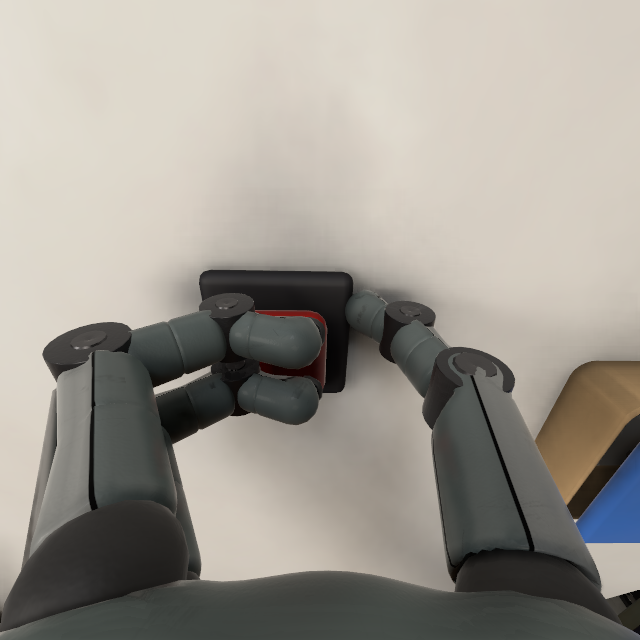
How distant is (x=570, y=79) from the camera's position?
10.0cm

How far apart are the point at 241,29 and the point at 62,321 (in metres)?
0.141

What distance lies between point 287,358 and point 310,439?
119 mm

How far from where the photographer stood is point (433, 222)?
12.1cm

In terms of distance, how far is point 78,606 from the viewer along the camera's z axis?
0.031 meters

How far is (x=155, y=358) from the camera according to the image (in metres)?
0.074

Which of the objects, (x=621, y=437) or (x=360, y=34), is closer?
(x=360, y=34)

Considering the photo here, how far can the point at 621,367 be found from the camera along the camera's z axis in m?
0.152

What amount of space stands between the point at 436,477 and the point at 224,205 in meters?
0.114

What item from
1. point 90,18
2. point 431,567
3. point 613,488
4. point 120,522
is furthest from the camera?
point 431,567

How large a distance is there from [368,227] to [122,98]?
0.096 meters

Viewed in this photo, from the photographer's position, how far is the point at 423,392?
91 mm

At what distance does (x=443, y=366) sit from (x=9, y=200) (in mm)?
167

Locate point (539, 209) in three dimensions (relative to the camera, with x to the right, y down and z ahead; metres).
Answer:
(0.088, -0.044, 0.120)

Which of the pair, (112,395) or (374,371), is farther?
(374,371)

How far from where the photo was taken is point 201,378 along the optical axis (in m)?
0.097

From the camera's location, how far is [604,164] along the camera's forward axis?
0.112 meters

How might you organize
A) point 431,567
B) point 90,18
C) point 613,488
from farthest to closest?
1. point 431,567
2. point 613,488
3. point 90,18

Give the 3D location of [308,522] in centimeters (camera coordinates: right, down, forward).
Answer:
(-0.9, 15.4, 22.7)

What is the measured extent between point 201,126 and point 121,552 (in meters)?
0.119

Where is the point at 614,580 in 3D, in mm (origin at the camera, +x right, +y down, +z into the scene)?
(281, 249, 285)

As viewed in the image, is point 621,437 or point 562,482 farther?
point 621,437

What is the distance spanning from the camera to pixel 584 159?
4.38 inches
